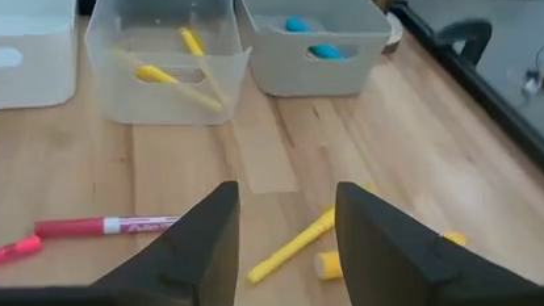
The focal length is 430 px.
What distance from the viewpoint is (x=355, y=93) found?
473mm

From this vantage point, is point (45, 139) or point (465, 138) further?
point (465, 138)

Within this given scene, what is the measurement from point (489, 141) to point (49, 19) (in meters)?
0.512

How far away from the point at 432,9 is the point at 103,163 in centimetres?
286.8

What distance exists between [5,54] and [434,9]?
9.474ft

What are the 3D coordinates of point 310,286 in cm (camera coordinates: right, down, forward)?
(2.6, 9.2, 30.3)

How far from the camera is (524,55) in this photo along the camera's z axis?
8.155ft

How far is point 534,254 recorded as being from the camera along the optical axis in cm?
35.7

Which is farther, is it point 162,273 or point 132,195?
point 132,195

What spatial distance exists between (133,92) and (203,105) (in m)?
0.062

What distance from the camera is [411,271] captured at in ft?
0.229

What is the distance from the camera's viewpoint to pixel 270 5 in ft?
1.828

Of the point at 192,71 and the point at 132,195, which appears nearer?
the point at 132,195

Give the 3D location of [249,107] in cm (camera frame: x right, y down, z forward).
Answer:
(-2.4, -4.7, 43.4)

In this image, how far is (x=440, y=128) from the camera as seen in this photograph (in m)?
0.460

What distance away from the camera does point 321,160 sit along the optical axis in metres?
0.395

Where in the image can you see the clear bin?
[164, 51]

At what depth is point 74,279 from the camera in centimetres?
27.7
